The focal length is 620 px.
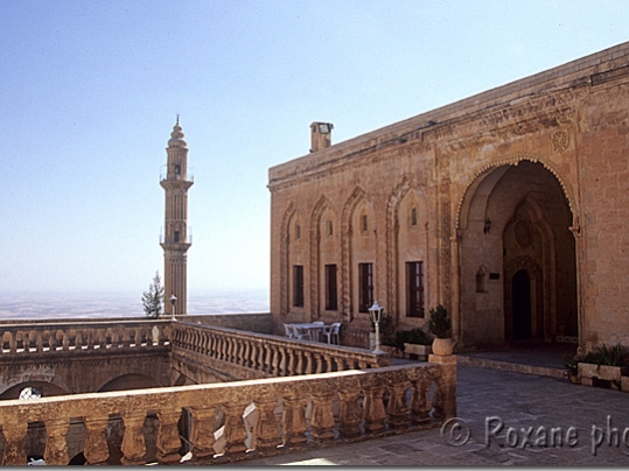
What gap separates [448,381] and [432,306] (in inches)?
321

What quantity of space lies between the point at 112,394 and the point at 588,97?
9.94 m

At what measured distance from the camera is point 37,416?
471 centimetres

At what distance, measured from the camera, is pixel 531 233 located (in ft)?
53.8

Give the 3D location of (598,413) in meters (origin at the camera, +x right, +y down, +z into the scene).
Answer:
(3.73, 2.34, 8.10)

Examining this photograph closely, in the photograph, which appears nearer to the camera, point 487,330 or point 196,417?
point 196,417

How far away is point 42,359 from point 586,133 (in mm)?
12440

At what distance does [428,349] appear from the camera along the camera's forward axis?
1449cm

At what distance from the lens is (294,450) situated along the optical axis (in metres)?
5.69

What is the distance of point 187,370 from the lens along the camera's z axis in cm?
1417

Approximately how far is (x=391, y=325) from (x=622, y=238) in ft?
23.4

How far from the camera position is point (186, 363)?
1419 cm

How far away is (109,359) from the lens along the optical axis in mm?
14735

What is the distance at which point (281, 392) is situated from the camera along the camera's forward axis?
225 inches

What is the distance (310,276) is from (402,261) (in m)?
4.76

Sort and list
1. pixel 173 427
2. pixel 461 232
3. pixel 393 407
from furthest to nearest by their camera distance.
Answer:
pixel 461 232 → pixel 393 407 → pixel 173 427

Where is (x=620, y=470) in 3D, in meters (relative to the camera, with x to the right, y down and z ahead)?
(2.67, 2.05, 5.36)

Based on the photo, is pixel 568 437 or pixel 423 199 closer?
pixel 568 437

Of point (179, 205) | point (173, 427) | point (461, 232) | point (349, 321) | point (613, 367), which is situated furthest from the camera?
point (179, 205)

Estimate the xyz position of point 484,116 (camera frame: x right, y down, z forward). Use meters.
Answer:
(3.75, -2.63, 13.57)

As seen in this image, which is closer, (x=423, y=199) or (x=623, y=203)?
(x=623, y=203)

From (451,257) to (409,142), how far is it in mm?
3251

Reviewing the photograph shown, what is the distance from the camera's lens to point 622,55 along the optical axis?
10.8m
